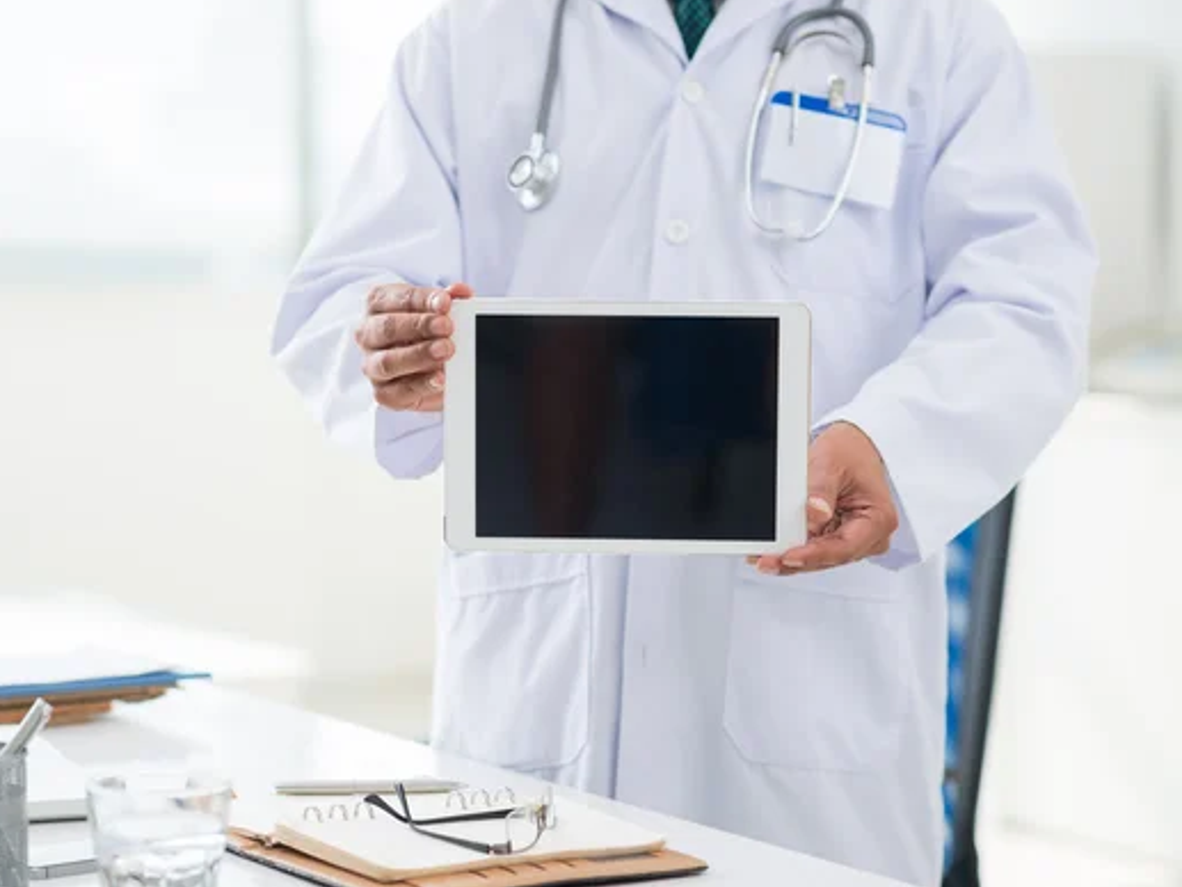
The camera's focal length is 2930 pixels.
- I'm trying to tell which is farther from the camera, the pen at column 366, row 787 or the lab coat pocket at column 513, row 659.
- In this photo, of the pen at column 366, row 787 and the lab coat pocket at column 513, row 659, the more distant one is the lab coat pocket.
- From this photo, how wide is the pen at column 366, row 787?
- The width across the pen at column 366, row 787 works out to 1 cm.
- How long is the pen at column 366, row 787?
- The longest measurement of the pen at column 366, row 787 is around 13 cm.
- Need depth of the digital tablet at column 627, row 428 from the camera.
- Along the camera's viewing axis, the digital tablet at column 627, row 428 is 201 cm out.
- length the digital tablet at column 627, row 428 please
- Judging from the image, the digital tablet at column 627, row 428 is about 25 cm long.
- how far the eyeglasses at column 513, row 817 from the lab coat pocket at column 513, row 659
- The 3D distance between the eyeglasses at column 513, row 817 and the lab coat pocket at column 513, row 659 comes to 49 cm.
